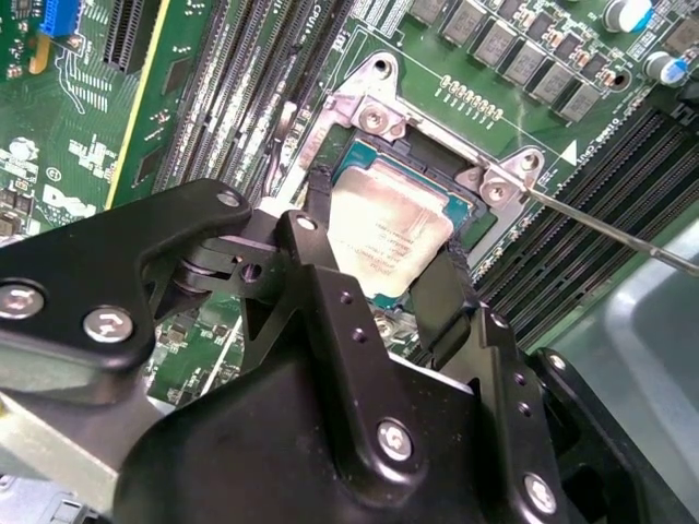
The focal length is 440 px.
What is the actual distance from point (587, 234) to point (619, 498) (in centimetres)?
9.3

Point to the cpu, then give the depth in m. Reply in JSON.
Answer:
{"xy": [378, 253], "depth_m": 0.147}

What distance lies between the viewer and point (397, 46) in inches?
4.85

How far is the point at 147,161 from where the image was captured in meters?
0.128

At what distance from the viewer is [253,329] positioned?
0.110 metres

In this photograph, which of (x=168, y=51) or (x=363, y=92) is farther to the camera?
(x=363, y=92)

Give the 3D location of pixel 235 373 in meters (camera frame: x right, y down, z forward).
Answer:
(-0.053, 0.054, 0.204)

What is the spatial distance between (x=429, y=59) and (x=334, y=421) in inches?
4.13

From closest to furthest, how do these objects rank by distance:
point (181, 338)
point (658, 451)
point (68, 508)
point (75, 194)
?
point (658, 451) < point (75, 194) < point (181, 338) < point (68, 508)

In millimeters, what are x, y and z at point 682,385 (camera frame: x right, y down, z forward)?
(103, 39, 131)

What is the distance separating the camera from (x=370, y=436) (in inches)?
2.39

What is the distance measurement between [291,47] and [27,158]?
0.101 metres

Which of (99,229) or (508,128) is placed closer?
(99,229)

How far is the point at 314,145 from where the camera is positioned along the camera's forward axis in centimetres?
14.0

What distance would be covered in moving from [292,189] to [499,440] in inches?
4.04

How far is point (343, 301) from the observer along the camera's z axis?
8.4 centimetres

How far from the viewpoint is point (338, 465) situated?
2.43 inches

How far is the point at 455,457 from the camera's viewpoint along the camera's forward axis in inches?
2.90
